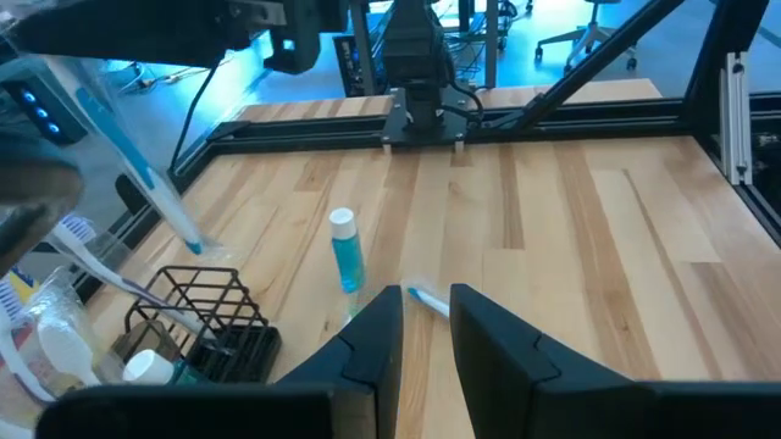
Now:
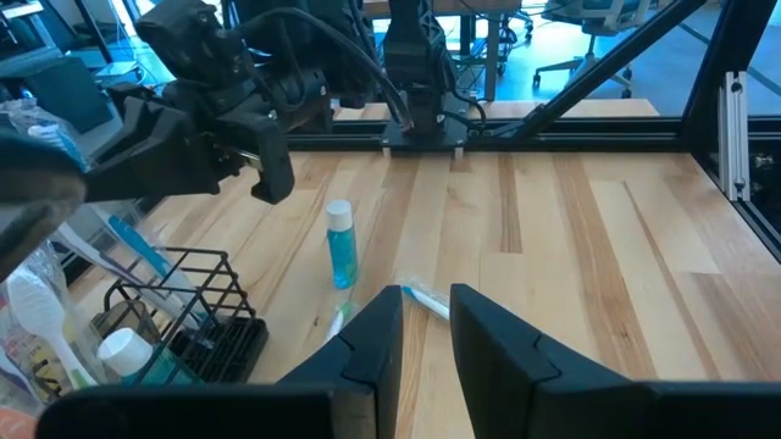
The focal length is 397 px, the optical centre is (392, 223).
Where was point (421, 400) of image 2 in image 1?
[430, 400]
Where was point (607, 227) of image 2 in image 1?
[608, 218]
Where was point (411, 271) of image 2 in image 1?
[416, 272]
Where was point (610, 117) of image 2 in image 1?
[611, 101]
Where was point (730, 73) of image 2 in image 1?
[731, 54]
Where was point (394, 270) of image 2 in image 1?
[400, 271]
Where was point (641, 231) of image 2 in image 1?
[642, 220]
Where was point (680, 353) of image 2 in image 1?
[680, 345]
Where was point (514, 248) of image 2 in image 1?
[516, 243]
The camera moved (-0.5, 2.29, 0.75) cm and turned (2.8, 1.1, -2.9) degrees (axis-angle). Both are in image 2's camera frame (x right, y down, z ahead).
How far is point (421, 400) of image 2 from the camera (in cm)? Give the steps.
Match in image 1: (430, 400)
Lens distortion: small
Corrected for the turn = (430, 400) rotated by (-2.8, -1.1, 2.9) degrees = (413, 425)
Shift in y = 425 - 400 = 25 px
Pixels from centre = 425 - 223 = 202 px
Depth = (focal length × move down - pixels from centre × move ahead) / shift = (397 × 2.29 - 202 × 0.75) / 25 = (909.13 - 151.5) / 25 = 757.63 / 25 = 30.3 cm
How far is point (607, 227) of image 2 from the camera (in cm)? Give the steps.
Match in image 1: (608, 218)
Lens distortion: small
Corrected for the turn = (608, 218) rotated by (-2.8, -1.1, 2.9) degrees = (598, 248)
Shift in y = 248 - 227 = 21 px
Pixels from centre = 248 - 223 = 25 px
Depth = (focal length × move down - pixels from centre × move ahead) / shift = (397 × 2.29 - 25 × 0.75) / 21 = (909.13 - 18.75) / 21 = 890.38 / 21 = 42.4 cm
